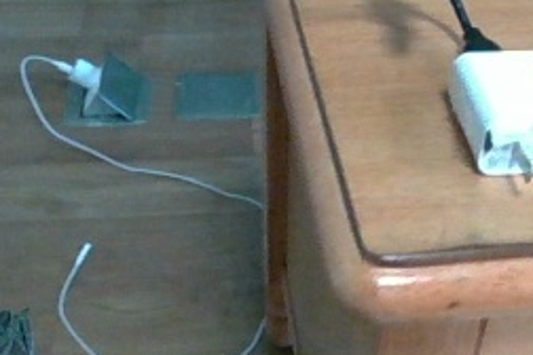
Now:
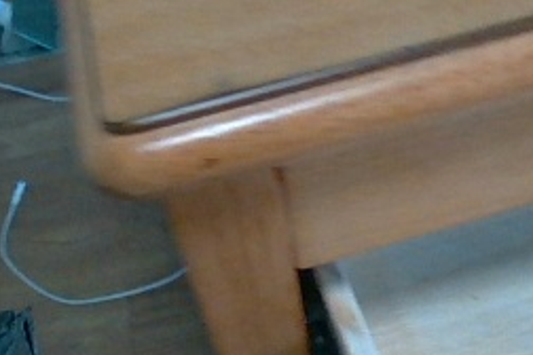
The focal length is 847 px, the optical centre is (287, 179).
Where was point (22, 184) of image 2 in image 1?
[87, 246]
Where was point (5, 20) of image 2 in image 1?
[92, 83]
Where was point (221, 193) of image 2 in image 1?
[439, 329]
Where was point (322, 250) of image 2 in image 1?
out of view
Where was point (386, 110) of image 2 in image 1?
out of view
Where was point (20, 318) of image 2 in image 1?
on the gripper
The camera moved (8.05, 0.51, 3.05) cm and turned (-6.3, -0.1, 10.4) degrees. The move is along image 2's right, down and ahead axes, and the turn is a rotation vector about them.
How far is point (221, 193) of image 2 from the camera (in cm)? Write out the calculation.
Match in image 1: (439, 329)
Lens distortion: small
Without the rotation = (439, 329) rotated by (6.3, 0.1, -10.4) degrees = (455, 205)
Disparity in x = 455 - 221 = 234 px
Pixels from centre = 455 - 287 = 168 px
Depth = (focal length × move right - pixels from centre × move ahead) / disparity = (847 × 8.05 - 168 × 3.05) / 234 = (6818.35 - 512.4) / 234 = 6305.95 / 234 = 26.9 cm
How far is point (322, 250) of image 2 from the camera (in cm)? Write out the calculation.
Match in image 1: out of view, so can't triangulate
Estimated depth ≈ 30.9 cm
